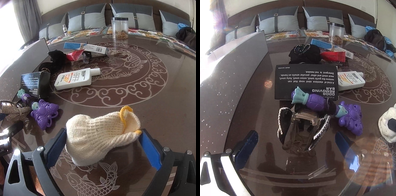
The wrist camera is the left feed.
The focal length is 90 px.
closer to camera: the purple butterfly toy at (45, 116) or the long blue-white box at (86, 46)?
the purple butterfly toy
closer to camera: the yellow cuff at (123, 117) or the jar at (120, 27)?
the yellow cuff
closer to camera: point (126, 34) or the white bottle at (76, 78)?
the white bottle at (76, 78)
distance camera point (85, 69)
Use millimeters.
213 mm
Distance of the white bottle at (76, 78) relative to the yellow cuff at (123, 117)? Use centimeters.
13.5 cm
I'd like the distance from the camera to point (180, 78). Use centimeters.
18.1 cm
